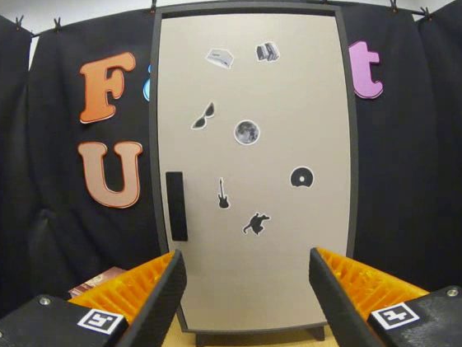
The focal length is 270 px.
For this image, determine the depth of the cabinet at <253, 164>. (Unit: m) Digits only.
0.464

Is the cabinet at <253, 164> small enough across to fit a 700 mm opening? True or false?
true

